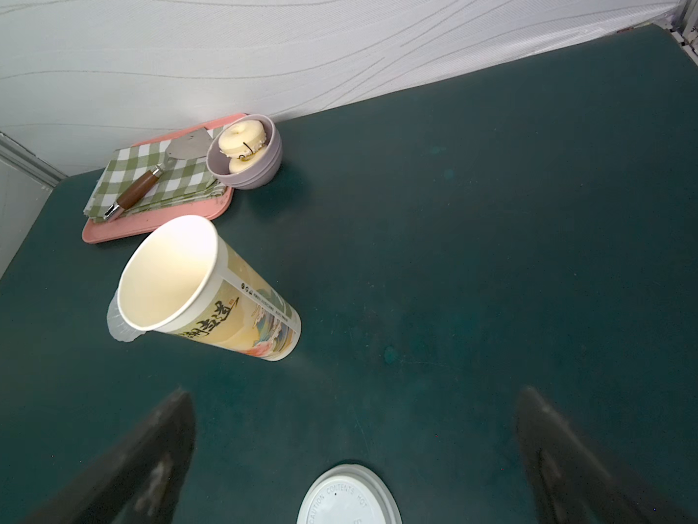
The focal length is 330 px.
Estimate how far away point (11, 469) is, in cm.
41.2
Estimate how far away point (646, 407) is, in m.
0.261
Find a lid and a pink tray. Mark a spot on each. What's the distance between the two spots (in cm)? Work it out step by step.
Lid: at (347, 496), depth: about 28.2 cm
Pink tray: at (144, 222), depth: about 57.8 cm
Offset in the image plane: about 41.5 cm
Depth offset = 57.8 - 28.2 = 29.6 cm
Total distance = sqrt(offset in the image plane^2 + depth offset^2) = sqrt(41.5^2 + 29.6^2) = 51.0 cm
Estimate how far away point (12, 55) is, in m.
0.551
